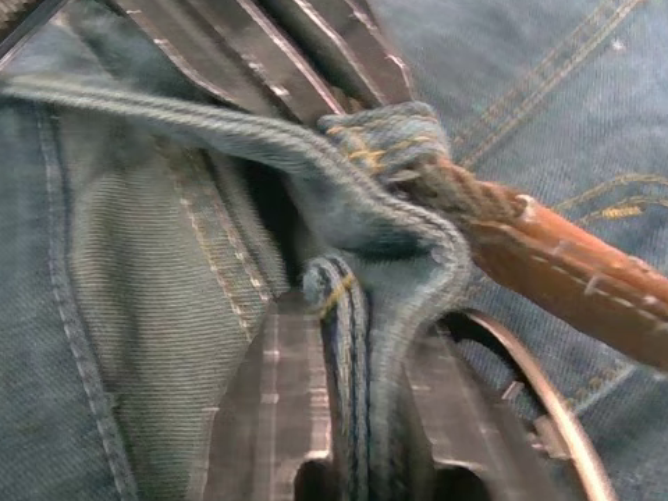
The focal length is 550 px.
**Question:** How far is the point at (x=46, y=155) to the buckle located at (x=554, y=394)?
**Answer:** 5.1 in

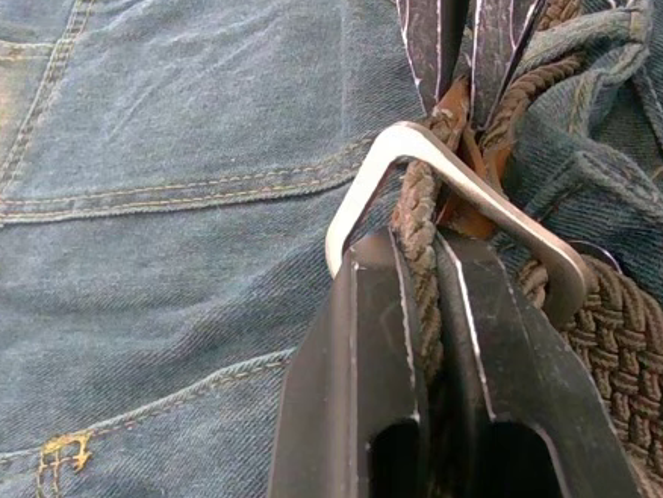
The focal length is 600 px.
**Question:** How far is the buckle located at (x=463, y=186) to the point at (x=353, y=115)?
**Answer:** 4.3 in

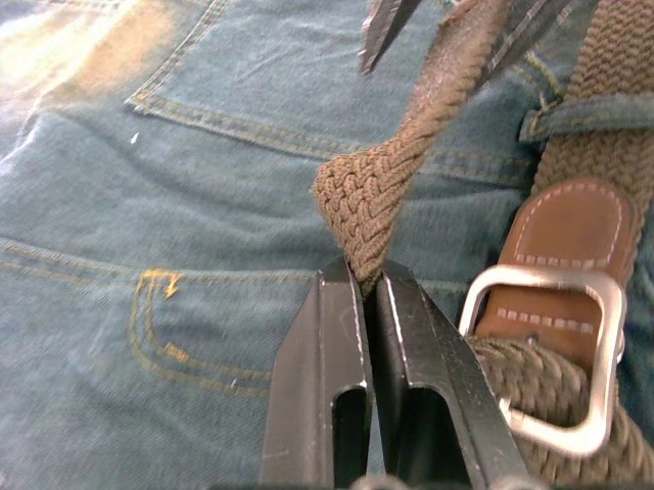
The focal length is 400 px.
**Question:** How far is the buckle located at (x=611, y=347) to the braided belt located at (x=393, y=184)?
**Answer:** 2.7 in

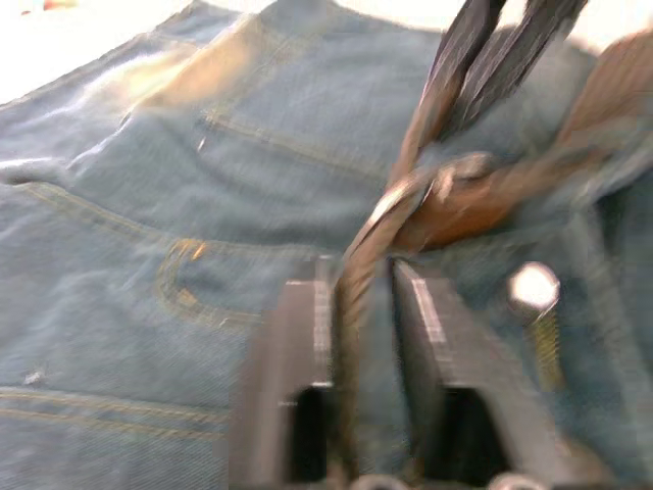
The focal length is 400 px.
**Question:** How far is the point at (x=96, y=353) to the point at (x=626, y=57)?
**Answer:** 9.1 in

